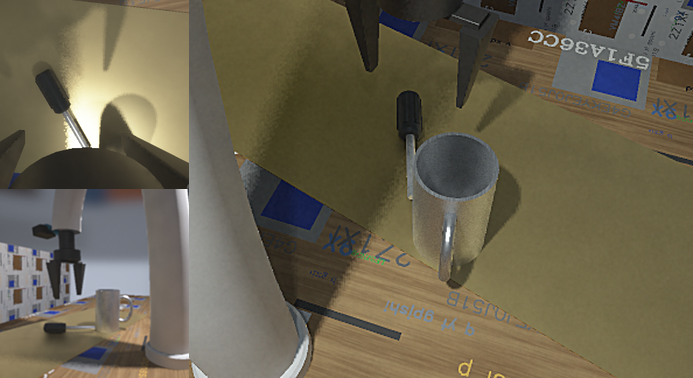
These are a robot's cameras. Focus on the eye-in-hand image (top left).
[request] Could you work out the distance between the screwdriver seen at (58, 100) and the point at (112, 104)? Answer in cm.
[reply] ~7.9 cm
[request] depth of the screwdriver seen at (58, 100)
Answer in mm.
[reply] I'd estimate 229 mm.
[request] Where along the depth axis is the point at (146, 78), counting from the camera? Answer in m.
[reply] Close to 0.269 m.
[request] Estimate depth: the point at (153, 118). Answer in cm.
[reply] Somewhere near 28.3 cm.
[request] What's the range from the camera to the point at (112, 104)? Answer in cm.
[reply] Depth: 26.9 cm.
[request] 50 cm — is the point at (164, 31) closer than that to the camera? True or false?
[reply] True.
